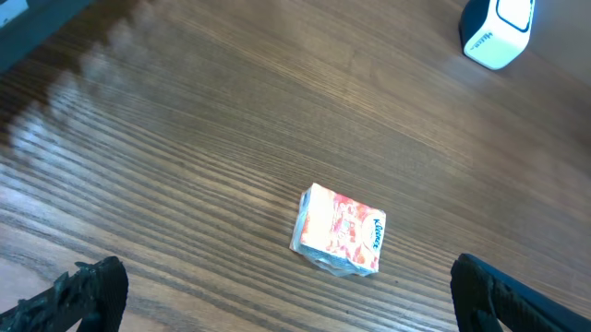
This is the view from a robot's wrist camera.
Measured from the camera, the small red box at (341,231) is 0.24m away.
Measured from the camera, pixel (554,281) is 0.36m away.
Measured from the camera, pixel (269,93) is 0.31m away.
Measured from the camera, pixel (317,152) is 0.30m away.
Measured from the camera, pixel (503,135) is 0.45m away.
